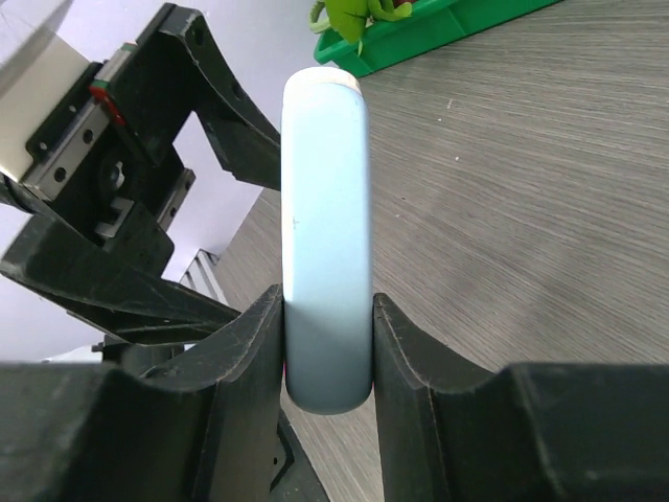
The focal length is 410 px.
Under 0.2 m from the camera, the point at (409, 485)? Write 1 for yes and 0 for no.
1
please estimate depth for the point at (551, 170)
Roughly 0.291 m
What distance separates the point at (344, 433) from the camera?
Roughly 0.334 m
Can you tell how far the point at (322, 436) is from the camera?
Roughly 0.349 m
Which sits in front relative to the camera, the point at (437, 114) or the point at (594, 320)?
The point at (594, 320)
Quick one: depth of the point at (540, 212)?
Roughly 0.284 m
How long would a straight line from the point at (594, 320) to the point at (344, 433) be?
Roughly 0.205 m
